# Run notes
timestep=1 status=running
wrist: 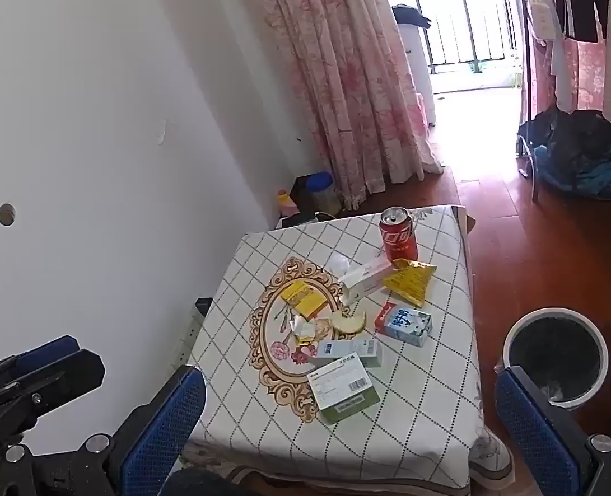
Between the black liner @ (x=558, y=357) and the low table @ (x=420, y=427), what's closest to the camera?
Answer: The low table.
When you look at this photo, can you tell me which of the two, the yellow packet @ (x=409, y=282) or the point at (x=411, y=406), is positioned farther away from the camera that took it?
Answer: The yellow packet @ (x=409, y=282).
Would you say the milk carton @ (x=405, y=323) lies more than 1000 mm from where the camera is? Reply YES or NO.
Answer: NO.
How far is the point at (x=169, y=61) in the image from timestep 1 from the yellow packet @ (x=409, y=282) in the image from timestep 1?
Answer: 1034 mm.
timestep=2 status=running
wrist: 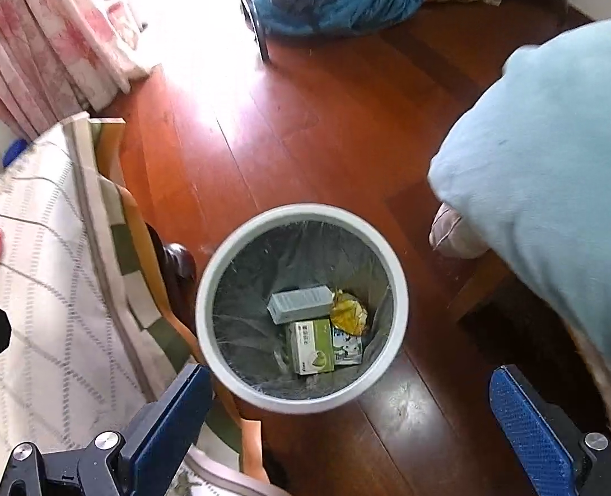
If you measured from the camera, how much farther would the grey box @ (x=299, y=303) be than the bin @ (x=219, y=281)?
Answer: 114 mm.
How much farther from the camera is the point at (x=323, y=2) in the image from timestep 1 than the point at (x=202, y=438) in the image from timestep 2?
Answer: 702 mm.
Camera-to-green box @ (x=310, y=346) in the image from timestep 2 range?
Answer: 526 mm.
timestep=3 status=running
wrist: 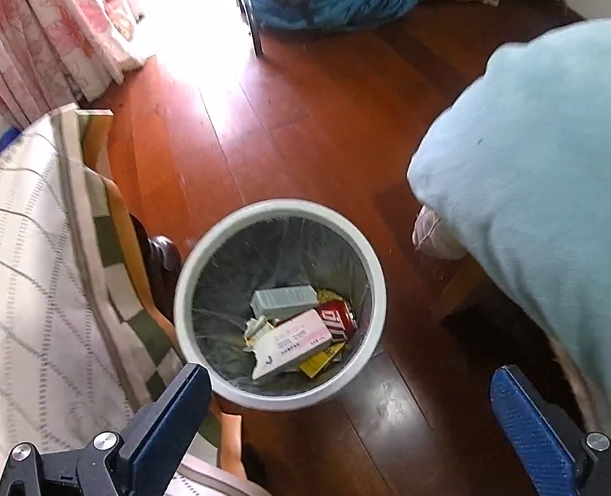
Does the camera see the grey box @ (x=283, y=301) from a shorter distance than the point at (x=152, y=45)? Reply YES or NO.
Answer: YES.
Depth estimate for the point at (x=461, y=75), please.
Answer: 864 mm.
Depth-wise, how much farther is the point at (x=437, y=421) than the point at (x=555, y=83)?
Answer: 371 mm.
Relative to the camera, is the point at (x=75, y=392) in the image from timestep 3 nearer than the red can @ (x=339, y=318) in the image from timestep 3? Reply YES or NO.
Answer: YES.
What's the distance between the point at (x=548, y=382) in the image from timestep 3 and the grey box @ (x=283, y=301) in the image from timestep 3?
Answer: 528 mm.
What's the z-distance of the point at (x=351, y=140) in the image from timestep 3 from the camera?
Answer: 796 mm.
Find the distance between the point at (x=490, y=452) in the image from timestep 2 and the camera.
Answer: 471 mm.
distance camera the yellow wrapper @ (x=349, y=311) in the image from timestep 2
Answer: 533 mm.
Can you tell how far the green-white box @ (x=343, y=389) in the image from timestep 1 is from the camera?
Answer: 455 mm.
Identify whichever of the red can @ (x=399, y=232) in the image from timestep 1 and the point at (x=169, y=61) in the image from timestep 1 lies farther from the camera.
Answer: The point at (x=169, y=61) in the image from timestep 1.
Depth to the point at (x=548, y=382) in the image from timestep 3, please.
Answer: 506 mm.
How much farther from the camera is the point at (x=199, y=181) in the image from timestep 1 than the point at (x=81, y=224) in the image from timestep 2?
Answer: 781 mm.
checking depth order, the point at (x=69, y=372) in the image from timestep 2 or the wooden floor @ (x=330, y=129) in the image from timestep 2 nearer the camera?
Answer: The point at (x=69, y=372) in the image from timestep 2.
